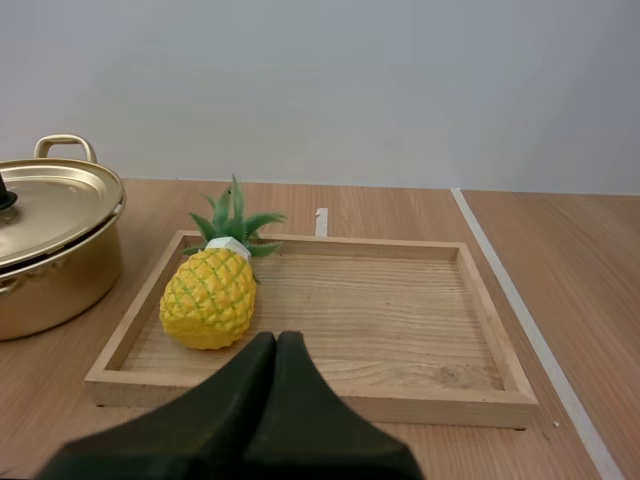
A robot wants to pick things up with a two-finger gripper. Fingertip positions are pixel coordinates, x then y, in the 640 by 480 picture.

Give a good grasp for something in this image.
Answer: [[160, 293], [271, 308]]

